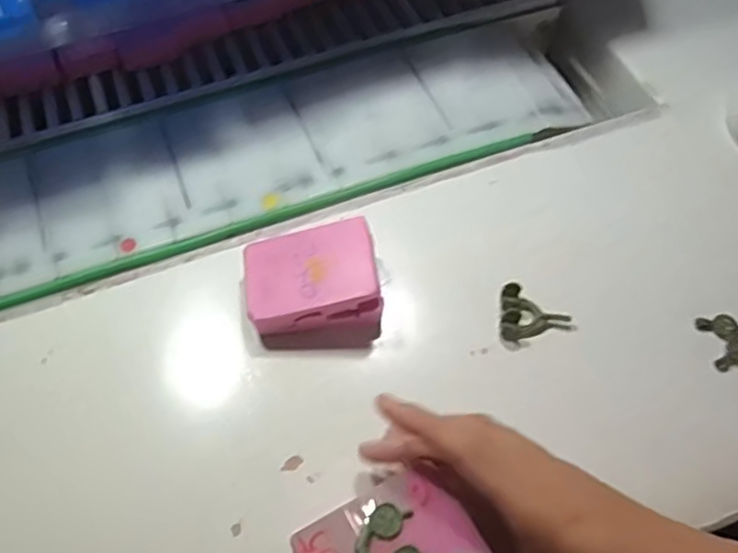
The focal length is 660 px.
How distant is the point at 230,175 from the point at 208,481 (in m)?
0.205

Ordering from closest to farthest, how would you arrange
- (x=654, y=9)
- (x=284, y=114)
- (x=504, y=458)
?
1. (x=504, y=458)
2. (x=284, y=114)
3. (x=654, y=9)

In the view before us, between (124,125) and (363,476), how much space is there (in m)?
0.299

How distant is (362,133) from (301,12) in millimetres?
142

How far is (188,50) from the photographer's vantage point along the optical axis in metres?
0.513

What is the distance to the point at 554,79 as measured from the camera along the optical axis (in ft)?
1.697

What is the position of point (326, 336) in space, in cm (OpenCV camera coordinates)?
(-2.6, 3.6, 39.5)

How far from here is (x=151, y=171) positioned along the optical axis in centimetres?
44.1

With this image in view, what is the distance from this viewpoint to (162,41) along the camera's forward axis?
1.677 ft

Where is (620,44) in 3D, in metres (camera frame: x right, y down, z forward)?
(0.196, -0.182, 0.537)

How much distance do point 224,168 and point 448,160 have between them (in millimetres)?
156

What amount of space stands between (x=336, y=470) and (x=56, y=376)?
17.5cm

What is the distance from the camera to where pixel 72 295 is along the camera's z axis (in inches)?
15.81

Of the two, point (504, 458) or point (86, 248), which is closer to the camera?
point (504, 458)

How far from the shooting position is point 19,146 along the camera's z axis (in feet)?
1.515

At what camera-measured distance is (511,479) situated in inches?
11.23

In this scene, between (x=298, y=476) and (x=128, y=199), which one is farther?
(x=128, y=199)

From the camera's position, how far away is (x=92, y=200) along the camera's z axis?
0.429m

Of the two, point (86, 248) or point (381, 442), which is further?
point (86, 248)

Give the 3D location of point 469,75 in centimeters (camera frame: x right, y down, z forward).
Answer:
(7.4, -15.1, 50.6)

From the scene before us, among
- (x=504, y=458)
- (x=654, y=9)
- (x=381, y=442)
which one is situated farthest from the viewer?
(x=654, y=9)

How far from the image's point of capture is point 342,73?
50.2cm

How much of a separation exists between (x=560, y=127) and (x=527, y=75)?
0.176 feet
